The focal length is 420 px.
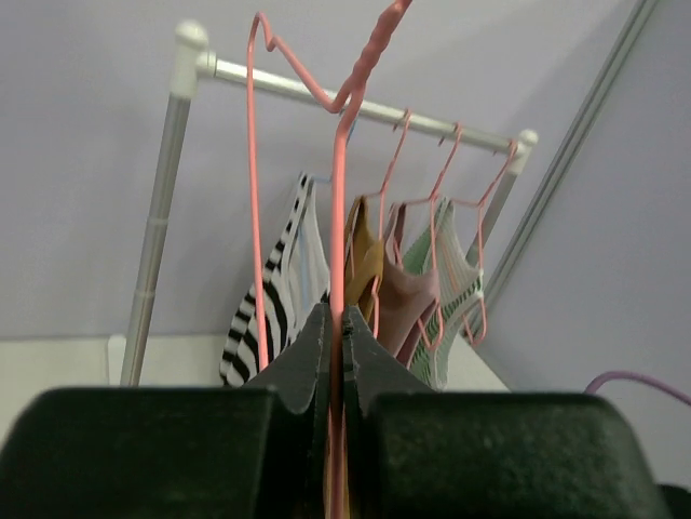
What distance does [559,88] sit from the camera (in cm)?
87.0

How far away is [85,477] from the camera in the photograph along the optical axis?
0.098 feet

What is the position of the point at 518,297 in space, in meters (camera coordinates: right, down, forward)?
(0.435, 0.087, 1.062)

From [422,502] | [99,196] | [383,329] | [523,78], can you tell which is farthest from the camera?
[523,78]

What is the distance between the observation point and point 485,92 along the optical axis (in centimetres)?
80.3

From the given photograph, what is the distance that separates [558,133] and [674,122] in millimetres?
214

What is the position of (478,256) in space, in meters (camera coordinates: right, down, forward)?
(0.208, -0.011, 0.664)

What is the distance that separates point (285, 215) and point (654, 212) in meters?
0.703

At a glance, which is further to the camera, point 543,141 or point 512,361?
point 512,361

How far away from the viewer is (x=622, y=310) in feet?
2.762

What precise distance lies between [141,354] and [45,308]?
27.2cm

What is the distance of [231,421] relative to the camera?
0.107 ft

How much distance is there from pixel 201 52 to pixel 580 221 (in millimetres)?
853

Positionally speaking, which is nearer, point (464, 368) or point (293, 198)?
point (293, 198)

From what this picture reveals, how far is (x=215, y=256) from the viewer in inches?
29.76

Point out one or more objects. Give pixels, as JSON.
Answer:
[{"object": "hanger", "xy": [340, 195]}]

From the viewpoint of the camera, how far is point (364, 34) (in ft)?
2.124

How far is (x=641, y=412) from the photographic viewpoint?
31.62 inches
